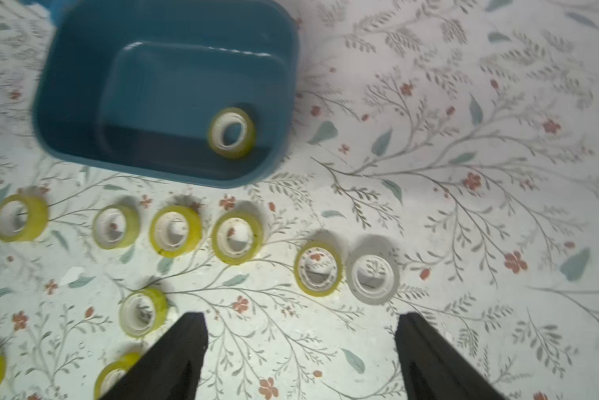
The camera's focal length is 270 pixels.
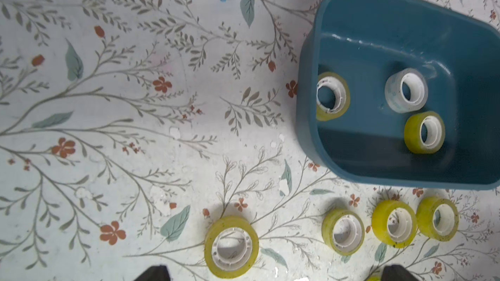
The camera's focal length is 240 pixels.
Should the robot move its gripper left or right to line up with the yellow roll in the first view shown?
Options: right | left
left
